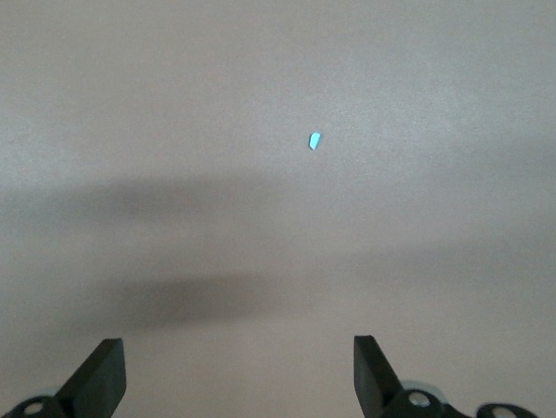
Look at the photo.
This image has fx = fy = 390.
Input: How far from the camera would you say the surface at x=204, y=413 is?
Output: 0.318m
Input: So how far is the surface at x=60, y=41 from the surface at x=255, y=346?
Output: 0.275m
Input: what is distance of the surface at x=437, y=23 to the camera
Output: 0.290m
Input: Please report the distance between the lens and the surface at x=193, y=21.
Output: 0.280m
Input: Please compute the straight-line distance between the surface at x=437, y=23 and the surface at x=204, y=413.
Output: 0.355m
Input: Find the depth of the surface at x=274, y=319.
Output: 0.311m
